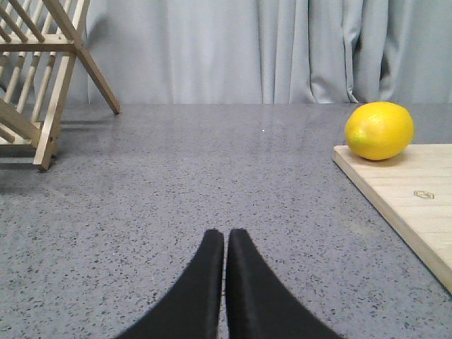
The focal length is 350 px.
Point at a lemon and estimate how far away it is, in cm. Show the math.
Pixel: (379, 130)
Edge pixels: (345, 131), (414, 131)
Apparent span = 414 - 345 = 69 px
True span ≈ 7.3 cm
Distance from the camera = focal length × true span / apparent span = 350 × 7.3 / 69 = 37.0 cm
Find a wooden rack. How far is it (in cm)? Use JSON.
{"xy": [61, 86], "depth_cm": 45.7}
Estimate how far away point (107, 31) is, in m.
0.694
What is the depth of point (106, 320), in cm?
21.1
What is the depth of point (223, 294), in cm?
21.4
